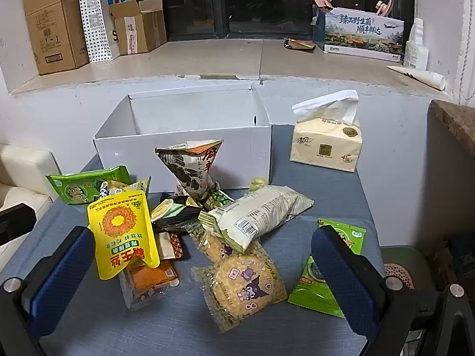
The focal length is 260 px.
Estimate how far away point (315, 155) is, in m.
0.459
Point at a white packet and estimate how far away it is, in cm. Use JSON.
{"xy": [258, 212], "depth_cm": 29.9}
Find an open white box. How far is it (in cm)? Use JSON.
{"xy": [188, 132], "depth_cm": 39.2}
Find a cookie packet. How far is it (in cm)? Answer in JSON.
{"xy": [241, 282], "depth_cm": 26.8}
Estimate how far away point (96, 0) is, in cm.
77.9
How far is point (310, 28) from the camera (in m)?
0.934
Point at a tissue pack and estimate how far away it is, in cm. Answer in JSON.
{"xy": [326, 140], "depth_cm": 43.3}
